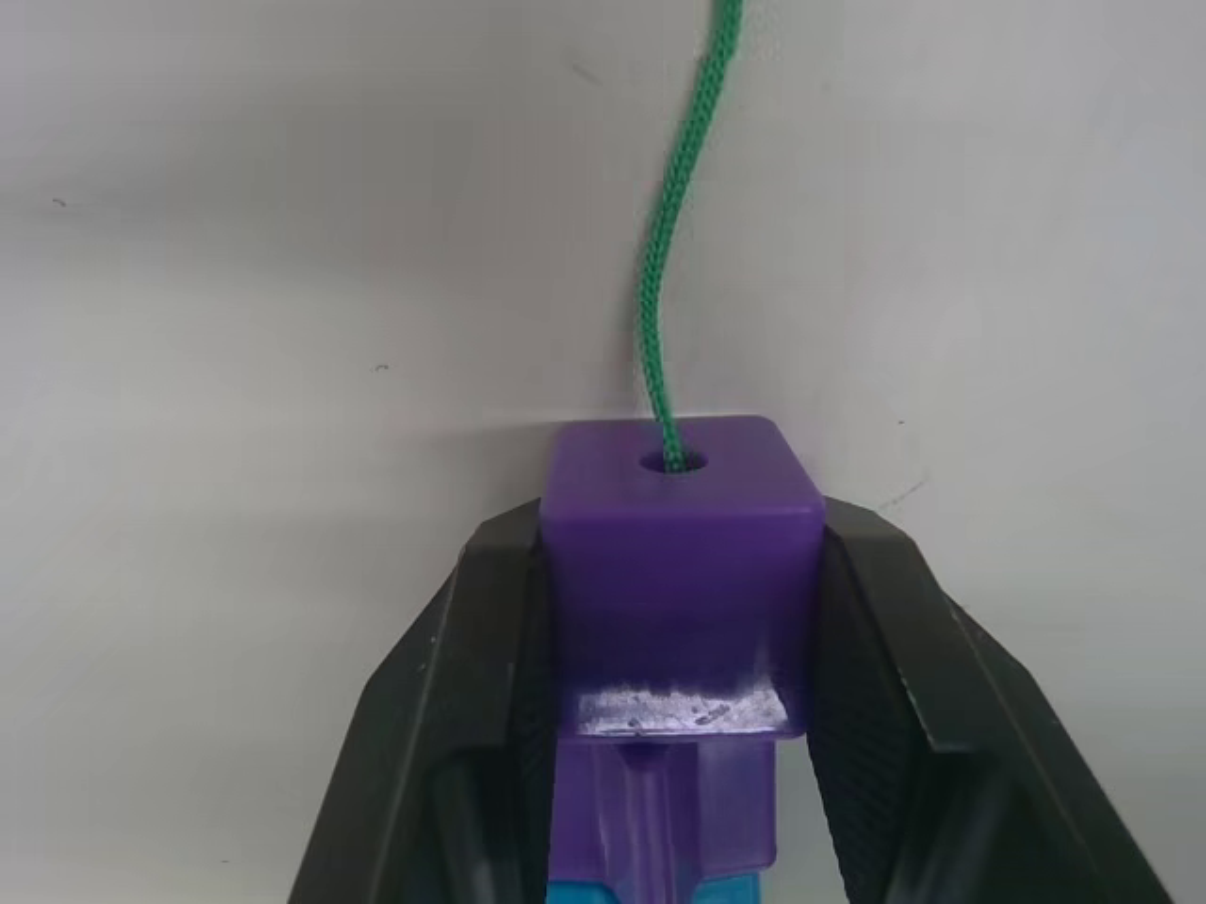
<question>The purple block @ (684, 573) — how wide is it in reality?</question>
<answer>27 mm</answer>
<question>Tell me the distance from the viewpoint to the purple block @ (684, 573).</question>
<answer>77 mm</answer>
